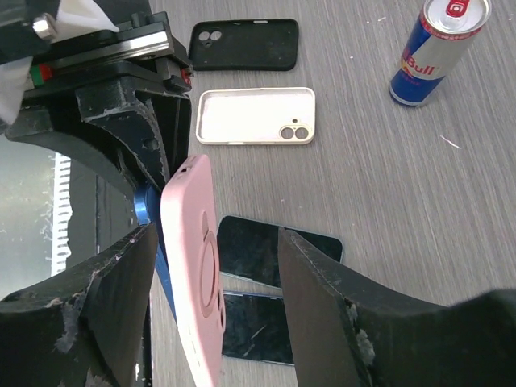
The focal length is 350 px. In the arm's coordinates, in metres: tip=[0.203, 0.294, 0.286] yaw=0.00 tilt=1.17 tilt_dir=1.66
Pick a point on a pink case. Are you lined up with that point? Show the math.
Pink case: pixel (197, 267)
Where the gripper would land if it went straight down: (264, 273)
Gap right in the picture ≈ -0.021 m
Gap up in the picture ≈ -0.009 m
Picture right, in the arm's axes = (cos(yaw), sin(yaw)) = (cos(0.00), sin(0.00)) = (1.000, 0.000)
Picture up, in the arm's axes = (-sin(yaw), cos(yaw)) = (0.000, 1.000)
Move = gap right · picture right + gap up · picture up = -0.021 · (1.000, 0.000) + (-0.009) · (0.000, 1.000) = (-0.021, -0.009) m
Target = tip + move = (0.203, 0.294) + (-0.021, -0.009) = (0.182, 0.285) m
Length of the move = √((-0.021)² + (-0.009)²) = 0.023 m
Lined up (within 0.02 m)? 0.023 ≥ 0.02, so no
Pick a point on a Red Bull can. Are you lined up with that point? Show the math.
Red Bull can: pixel (438, 49)
Where the gripper would land if it went straight down: (264, 273)
Gap right in the picture ≈ 0.172 m
Gap up in the picture ≈ 0.191 m
Picture right, in the arm's axes = (cos(yaw), sin(yaw)) = (cos(0.00), sin(0.00)) = (1.000, 0.000)
Picture up, in the arm's axes = (-sin(yaw), cos(yaw)) = (0.000, 1.000)
Move = gap right · picture right + gap up · picture up = 0.172 · (1.000, 0.000) + 0.191 · (0.000, 1.000) = (0.172, 0.191) m
Target = tip + move = (0.203, 0.294) + (0.172, 0.191) = (0.375, 0.485) m
Length of the move = √(0.172² + 0.191²) = 0.257 m
Lined up (within 0.02 m)? 0.257 ≥ 0.02, so no
